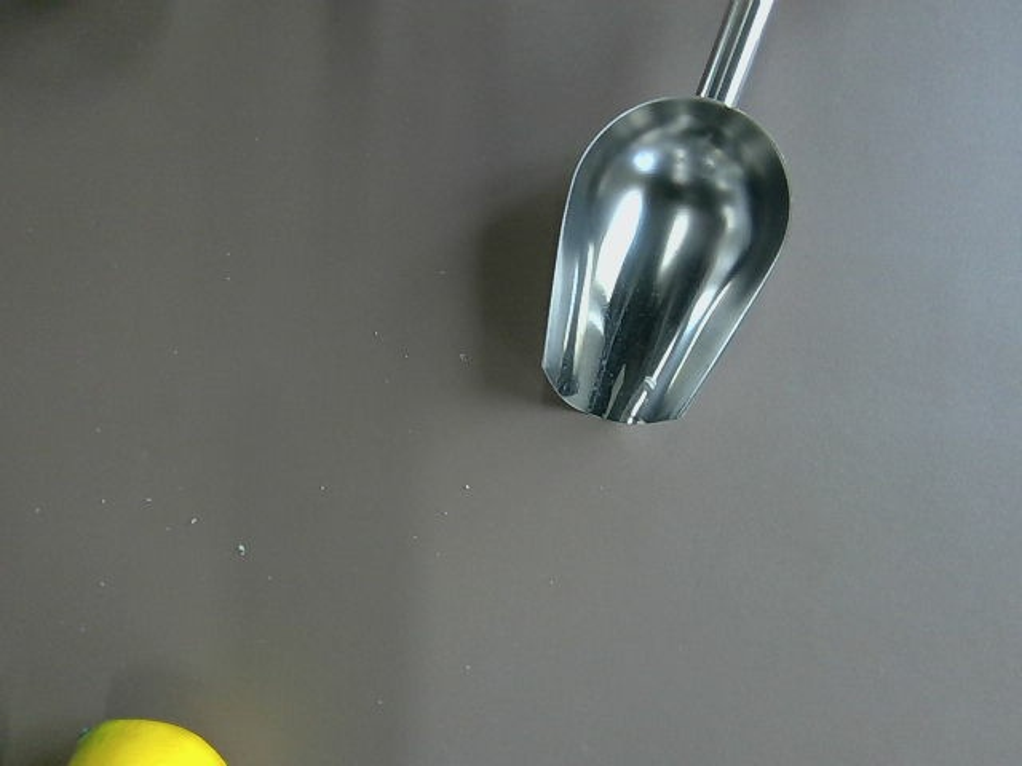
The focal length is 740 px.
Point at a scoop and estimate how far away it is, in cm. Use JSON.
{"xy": [676, 214], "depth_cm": 35.1}
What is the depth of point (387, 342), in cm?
36.5
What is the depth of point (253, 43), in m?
0.369
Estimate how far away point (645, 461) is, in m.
0.364
